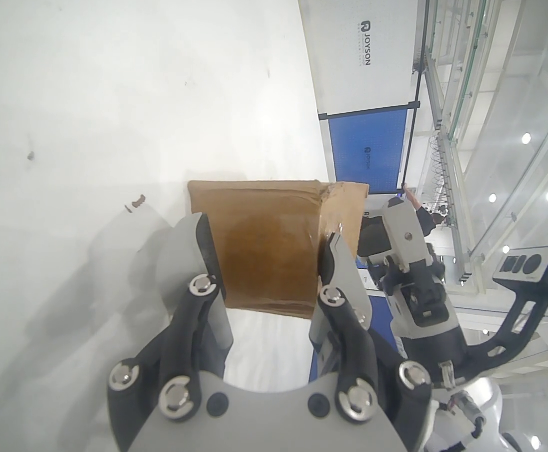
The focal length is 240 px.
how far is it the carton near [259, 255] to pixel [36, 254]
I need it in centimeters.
Looks like 8.7 centimeters.

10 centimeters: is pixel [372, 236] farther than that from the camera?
yes

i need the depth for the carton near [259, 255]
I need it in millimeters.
Approximately 122 millimeters.

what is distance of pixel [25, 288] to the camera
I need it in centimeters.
I'd estimate 7.2 centimeters.

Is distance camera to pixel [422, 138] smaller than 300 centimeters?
no

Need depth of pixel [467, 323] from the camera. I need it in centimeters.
The depth is 528.3 centimeters.

